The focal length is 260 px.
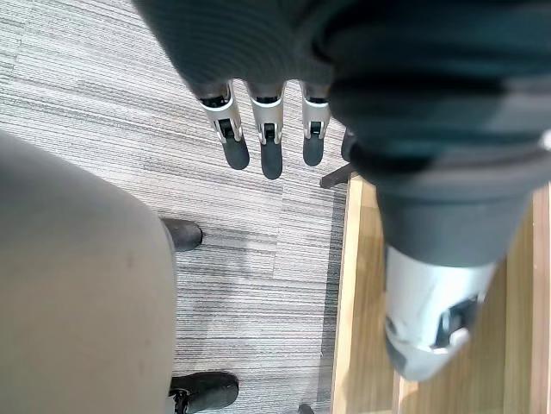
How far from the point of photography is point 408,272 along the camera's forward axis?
0.201ft

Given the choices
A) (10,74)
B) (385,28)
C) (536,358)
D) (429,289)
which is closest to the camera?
(385,28)

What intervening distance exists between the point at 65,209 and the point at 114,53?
1.838ft

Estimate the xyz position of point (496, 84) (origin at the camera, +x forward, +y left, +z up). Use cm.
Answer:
(3.9, -3.2, 2.0)

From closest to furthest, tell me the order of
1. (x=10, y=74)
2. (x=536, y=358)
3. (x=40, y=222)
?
(x=40, y=222) → (x=536, y=358) → (x=10, y=74)

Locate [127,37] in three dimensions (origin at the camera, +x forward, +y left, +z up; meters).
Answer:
(0.512, 0.306, 0.347)

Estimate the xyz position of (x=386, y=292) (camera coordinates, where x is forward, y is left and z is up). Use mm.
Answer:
(71, -28, -21)

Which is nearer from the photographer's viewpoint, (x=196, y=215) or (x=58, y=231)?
(x=58, y=231)

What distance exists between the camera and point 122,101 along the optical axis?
0.50 meters

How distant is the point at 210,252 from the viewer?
21.01 inches

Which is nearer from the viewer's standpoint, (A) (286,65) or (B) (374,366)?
(A) (286,65)

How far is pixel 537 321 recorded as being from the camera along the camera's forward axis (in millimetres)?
227

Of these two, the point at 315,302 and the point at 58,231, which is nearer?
the point at 58,231

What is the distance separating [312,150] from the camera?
0.611ft

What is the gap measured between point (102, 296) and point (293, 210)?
507mm

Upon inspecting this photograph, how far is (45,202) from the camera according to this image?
0.313ft

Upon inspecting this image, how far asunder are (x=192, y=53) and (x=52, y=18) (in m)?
0.66

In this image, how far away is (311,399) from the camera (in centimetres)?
58.6

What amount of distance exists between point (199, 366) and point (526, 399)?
50.0 centimetres

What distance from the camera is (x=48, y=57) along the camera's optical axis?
0.47m

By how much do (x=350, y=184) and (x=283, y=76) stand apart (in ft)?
1.64

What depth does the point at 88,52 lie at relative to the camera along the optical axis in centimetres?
48.7

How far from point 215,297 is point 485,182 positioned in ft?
1.79
